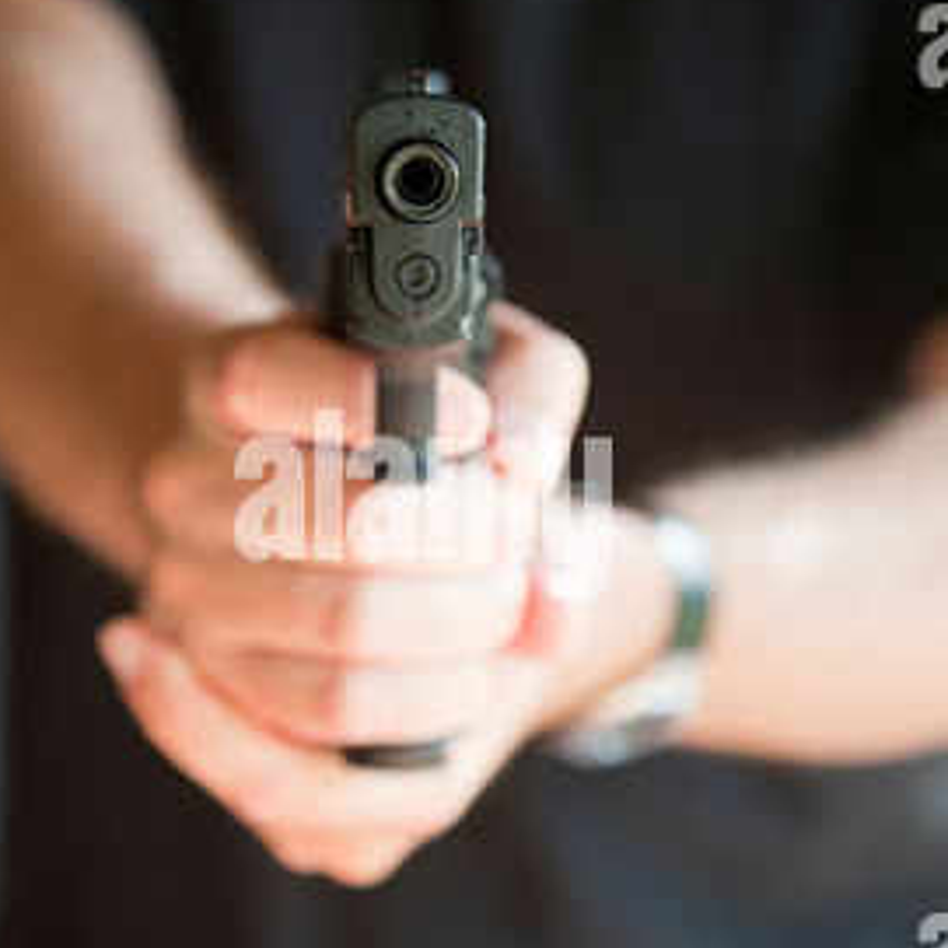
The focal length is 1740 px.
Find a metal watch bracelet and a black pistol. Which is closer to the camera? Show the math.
Metal watch bracelet: at (662, 680), depth ≈ 47.1 cm
Black pistol: at (411, 274), depth ≈ 28.6 cm
Depths: 28.6 < 47.1
Closer to the camera: black pistol
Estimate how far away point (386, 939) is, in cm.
54.8
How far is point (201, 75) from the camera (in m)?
0.572
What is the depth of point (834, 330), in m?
0.548
